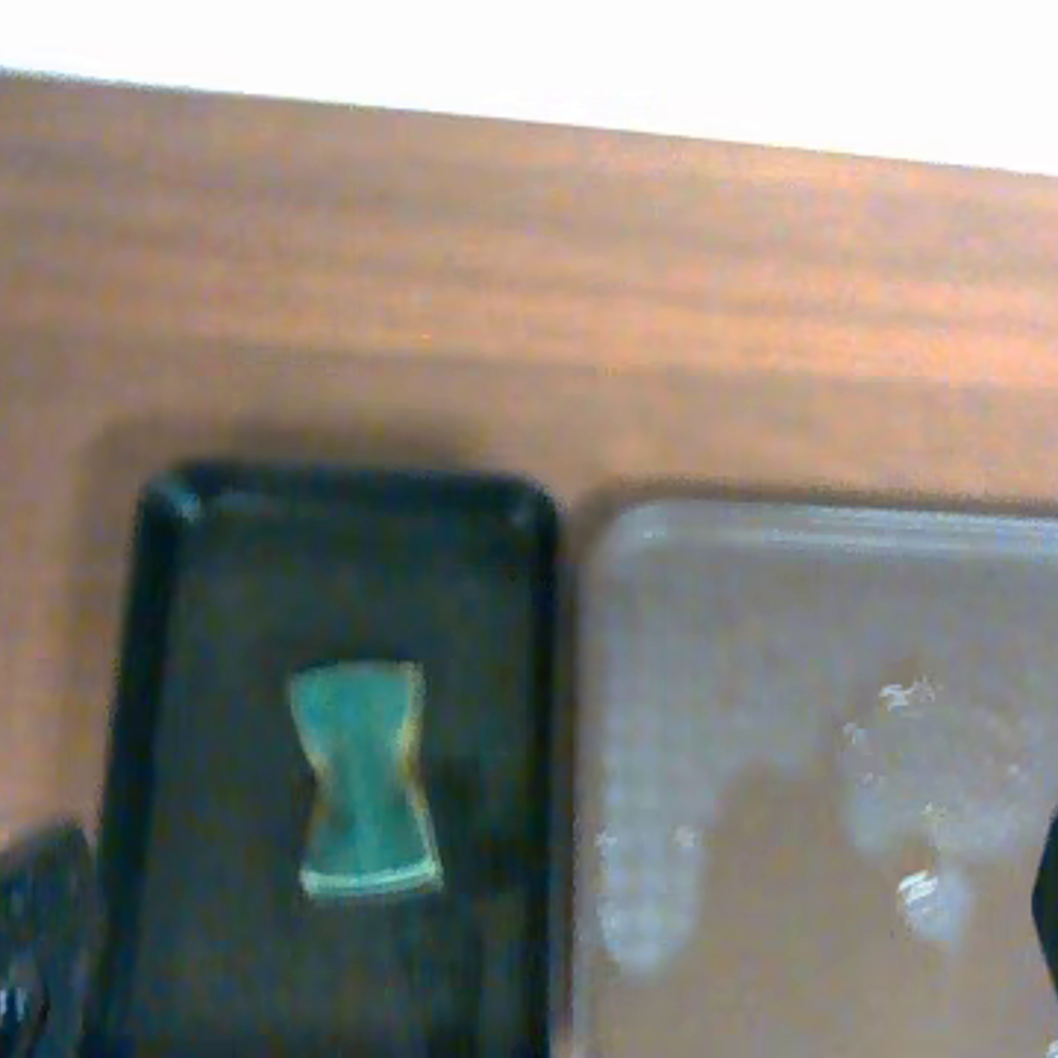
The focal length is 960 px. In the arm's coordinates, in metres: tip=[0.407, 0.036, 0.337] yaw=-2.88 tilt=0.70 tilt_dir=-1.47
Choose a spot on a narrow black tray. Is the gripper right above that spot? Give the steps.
Narrow black tray: at (310, 568)
Going straight down, the gripper lands at: (472, 779)
Gap right in the picture ~ -0.080 m
Gap up in the picture ~ 0.097 m
Picture right, in the arm's axes = (cos(yaw), sin(yaw)) = (cos(-2.88), sin(-2.88)) = (-0.966, -0.259)
Picture up, in the arm's axes = (-sin(yaw), cos(yaw)) = (0.259, -0.966)
Move = gap right * picture right + gap up * picture up = -0.080 * (-0.966, -0.259) + 0.097 * (0.259, -0.966) = (0.102, -0.073) m
Target = tip + move = (0.407, 0.036) + (0.102, -0.073) = (0.509, -0.037) m
Length of the move = sqrt(0.102**2 + (-0.073)**2) = 0.125 m
Lined up (within 0.02 m)? 0.125 >= 0.02, so no
